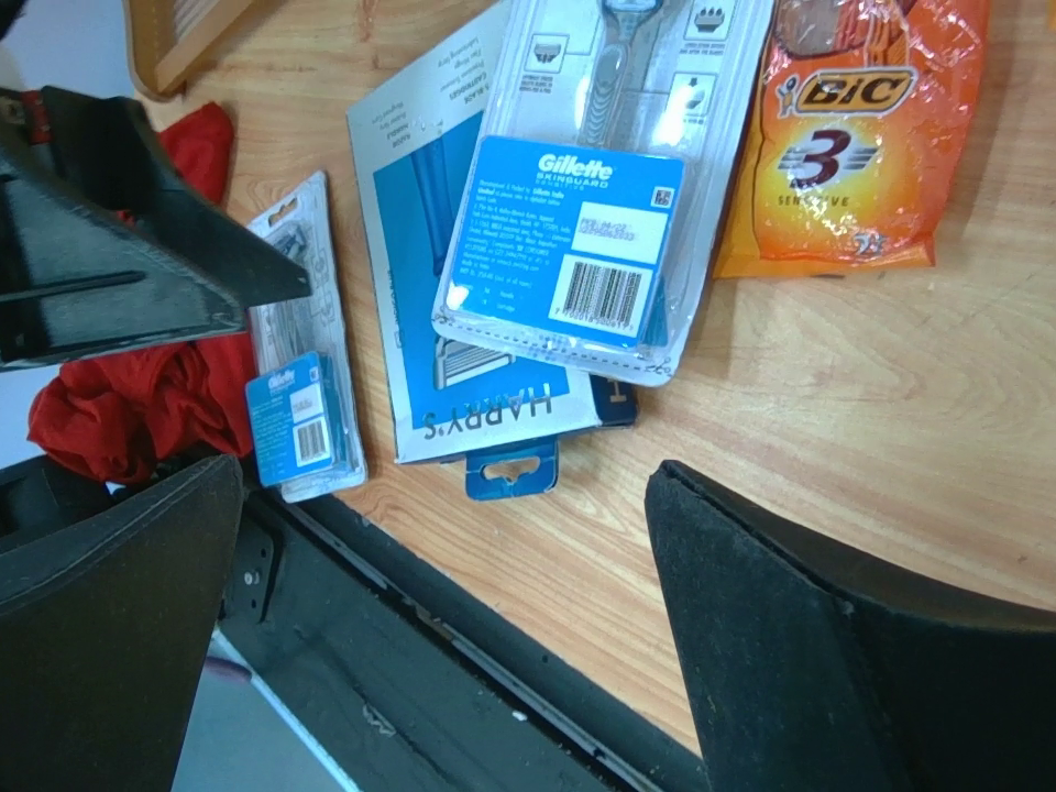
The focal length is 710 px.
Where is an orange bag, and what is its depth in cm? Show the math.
Location: (873, 62)
Opposite edges: (753, 115), (957, 162)
Apparent size = sqrt((957 - 753)^2 + (162 - 115)^2) = 209 px
Physical size ≈ 6.5 cm
Depth = focal length * physical size / apparent size = 710 * 6.5 / 209 = 22.1 cm
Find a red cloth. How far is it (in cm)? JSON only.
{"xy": [130, 405], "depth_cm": 48.6}
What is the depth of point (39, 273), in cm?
23.7
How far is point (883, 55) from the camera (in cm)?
22.0
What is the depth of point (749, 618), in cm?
9.8
